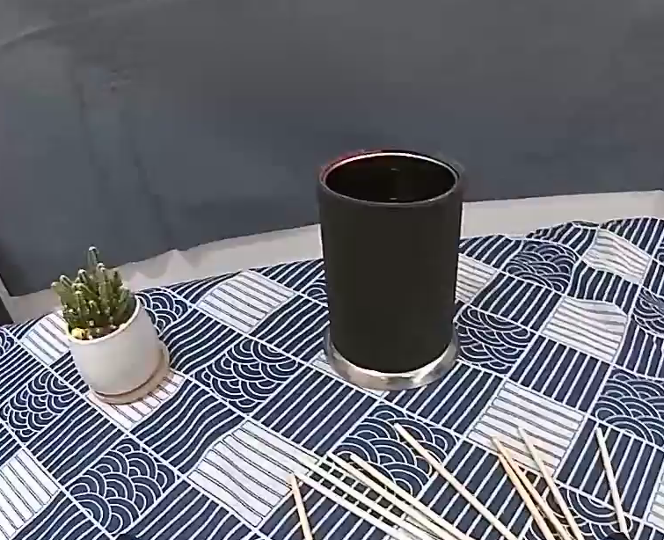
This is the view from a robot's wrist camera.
> Please report the distance between the lens and the point at <598, 169>. [centimetres] Return JSON.
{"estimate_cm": 66.2}
> In this picture, how far from the camera is the point at <244, 154>? [centimetres] Return JSON.
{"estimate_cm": 58.5}
> Please compute the straight-line distance between the point at <574, 206> and the point at <529, 417>. [centimetres] Return JSON.
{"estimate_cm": 40.1}
> What is the depth value of the point at <404, 533>? [centimetres] Return JSON.
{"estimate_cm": 31.8}
> Answer this for the image: the point at <529, 417> closer to the camera than the point at <633, 143>? Return JSON.
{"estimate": true}
> Depth to the point at <574, 206>, please. [centimetres] Return JSON.
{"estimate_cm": 68.6}
